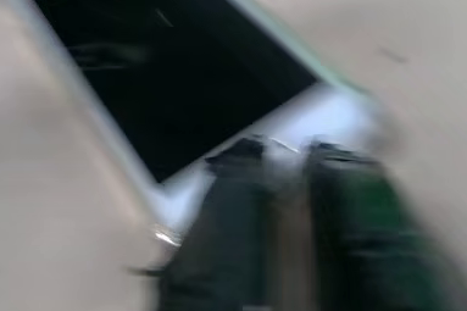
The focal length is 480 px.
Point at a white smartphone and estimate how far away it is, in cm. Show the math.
Pixel: (238, 75)
Edges: (95, 120), (260, 8)
Size in pixels = √((260 − 95)² + (120 − 8)²) = 199 px
Physical size ≈ 5.3 cm
Depth = focal length × physical size / size in pixels = 480 × 5.3 / 199 = 12.8 cm
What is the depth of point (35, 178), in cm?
11.6
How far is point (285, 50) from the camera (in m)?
0.123
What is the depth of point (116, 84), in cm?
12.2
